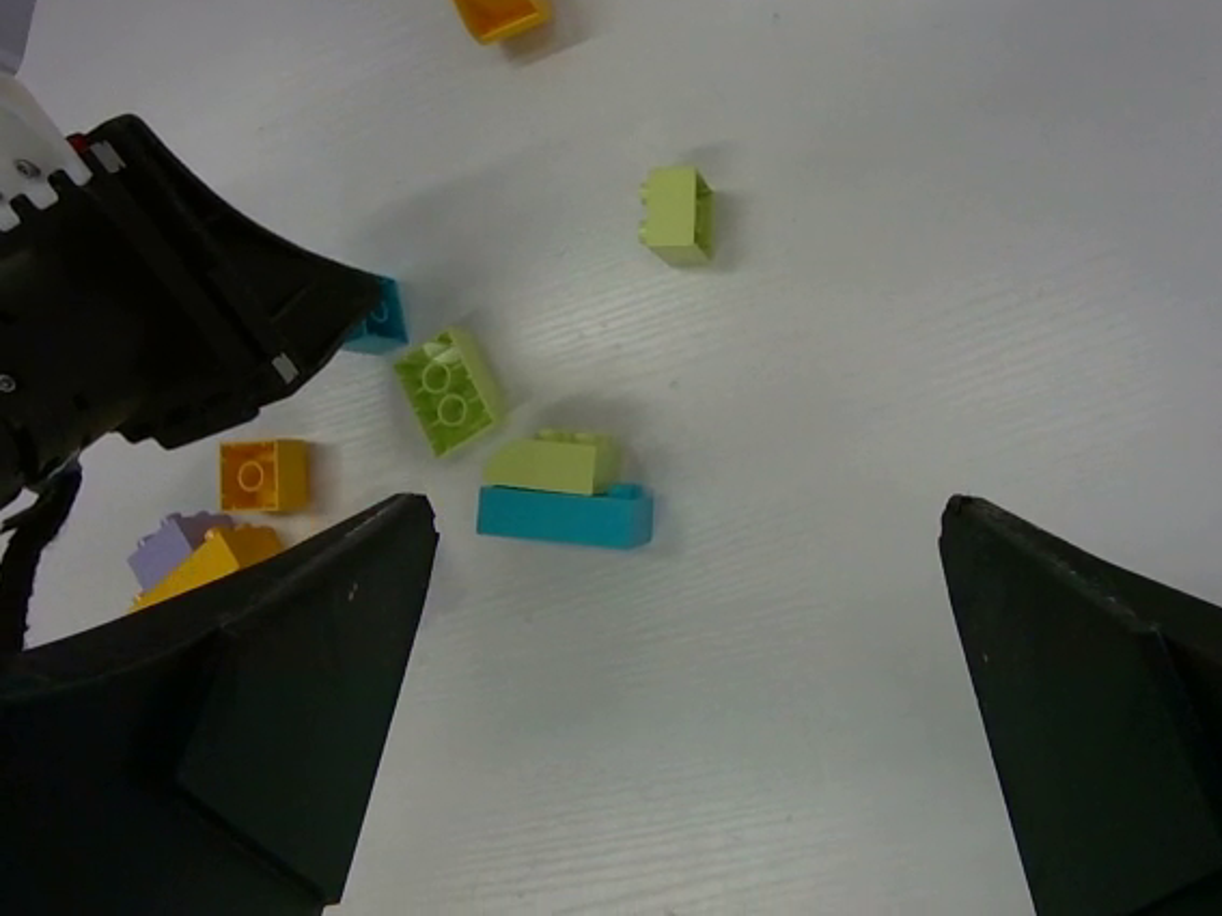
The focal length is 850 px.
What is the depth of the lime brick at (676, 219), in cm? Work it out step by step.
Physical size: about 3.8 cm
Opposite edges: (676, 164), (676, 264)
Apparent size = 264 - 164 = 100 px
Distance from the camera = focal length * physical size / apparent size = 850 * 3.8 / 100 = 32.3 cm
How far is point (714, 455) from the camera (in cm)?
34.3
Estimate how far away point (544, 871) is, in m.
0.348
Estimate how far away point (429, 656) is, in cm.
36.7
